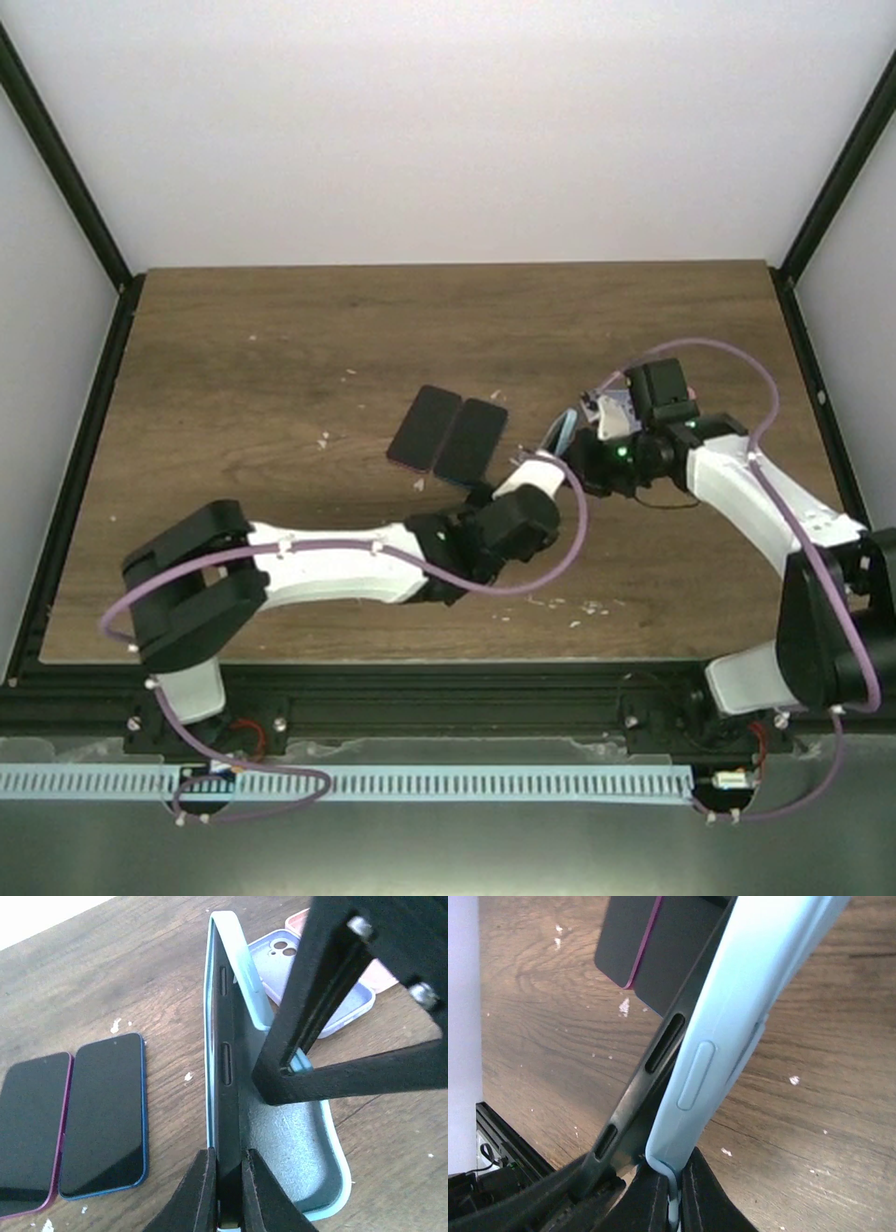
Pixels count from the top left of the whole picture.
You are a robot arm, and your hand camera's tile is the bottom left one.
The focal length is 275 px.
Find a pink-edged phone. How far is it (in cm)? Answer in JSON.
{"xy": [28, 1128], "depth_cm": 24.1}
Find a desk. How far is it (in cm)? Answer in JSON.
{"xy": [140, 965], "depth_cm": 35.2}
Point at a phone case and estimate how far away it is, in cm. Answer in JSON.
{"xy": [298, 1141], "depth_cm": 10.6}
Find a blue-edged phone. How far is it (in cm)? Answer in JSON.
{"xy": [105, 1113], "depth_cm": 23.7}
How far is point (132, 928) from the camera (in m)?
0.402
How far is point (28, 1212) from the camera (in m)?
0.205
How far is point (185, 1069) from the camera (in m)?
0.259
